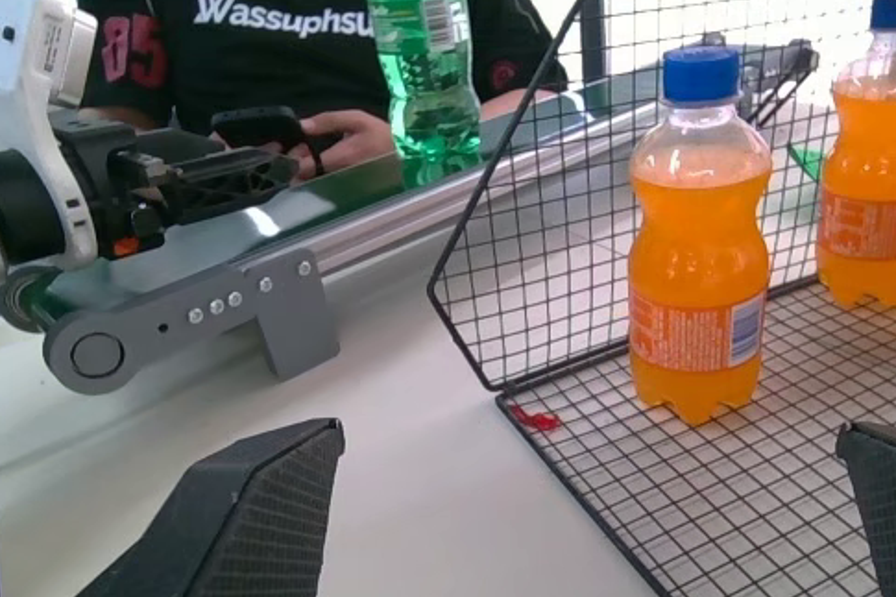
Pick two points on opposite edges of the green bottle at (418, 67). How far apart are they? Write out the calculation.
Actual size ≈ 5.9 cm
Opposite edges: (385, 73), (469, 59)
Size in the image = sqrt((469 - 385)^2 + (73 - 59)^2) = 85 px
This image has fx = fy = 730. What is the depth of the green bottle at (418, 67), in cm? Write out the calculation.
Depth = focal length * actual size / size in the image = 730 * 5.9 / 85 = 50.7 cm
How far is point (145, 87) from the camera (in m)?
0.850
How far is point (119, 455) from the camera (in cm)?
38.1
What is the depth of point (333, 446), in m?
0.098
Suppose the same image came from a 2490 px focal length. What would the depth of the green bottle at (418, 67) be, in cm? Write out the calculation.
Depth = focal length * actual size / size in the image = 2490 * 5.9 / 85 = 172.8 cm
